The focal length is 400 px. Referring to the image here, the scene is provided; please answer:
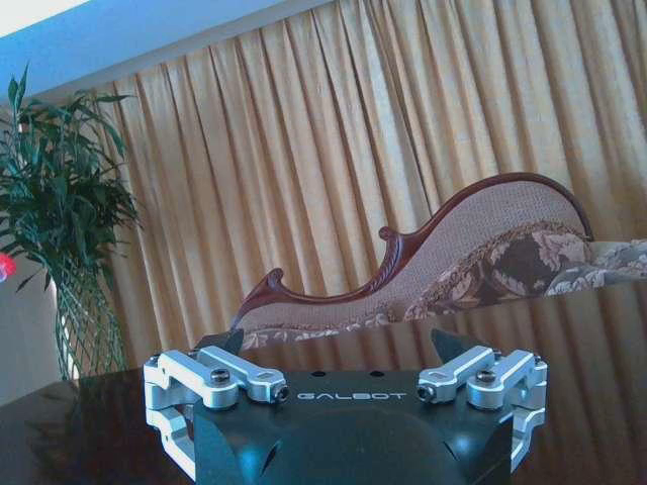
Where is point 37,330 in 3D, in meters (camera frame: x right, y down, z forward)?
(-1.858, 0.572, 2.588)

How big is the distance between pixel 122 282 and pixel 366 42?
2211mm

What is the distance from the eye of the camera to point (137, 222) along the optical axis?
8.757ft

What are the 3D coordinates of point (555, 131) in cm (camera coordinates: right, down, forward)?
(128.8, -61.5, 214.1)

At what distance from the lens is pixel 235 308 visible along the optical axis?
2570 mm

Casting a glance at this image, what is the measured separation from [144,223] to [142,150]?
1.637 feet

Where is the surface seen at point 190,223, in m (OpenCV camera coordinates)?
(-0.849, -0.137, 2.613)

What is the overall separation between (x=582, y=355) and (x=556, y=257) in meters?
1.163

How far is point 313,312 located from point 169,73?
1.903m

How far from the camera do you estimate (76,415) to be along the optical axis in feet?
1.762

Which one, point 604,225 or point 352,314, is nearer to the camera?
point 352,314

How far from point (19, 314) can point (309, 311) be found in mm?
1967

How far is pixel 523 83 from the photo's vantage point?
7.174 ft

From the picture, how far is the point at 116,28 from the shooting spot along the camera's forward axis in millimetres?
2030

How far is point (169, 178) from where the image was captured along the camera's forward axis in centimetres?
262.7

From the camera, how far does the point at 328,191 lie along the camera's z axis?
2411 mm

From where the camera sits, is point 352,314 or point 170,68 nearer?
point 352,314

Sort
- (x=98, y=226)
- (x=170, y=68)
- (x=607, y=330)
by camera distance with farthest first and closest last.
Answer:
(x=170, y=68) → (x=98, y=226) → (x=607, y=330)

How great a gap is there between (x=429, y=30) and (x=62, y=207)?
7.233 ft

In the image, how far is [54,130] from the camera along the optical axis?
6.870 feet

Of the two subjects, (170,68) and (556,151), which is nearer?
(556,151)

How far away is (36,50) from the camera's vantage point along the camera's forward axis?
6.685 feet

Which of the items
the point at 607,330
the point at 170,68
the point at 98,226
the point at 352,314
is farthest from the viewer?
the point at 170,68
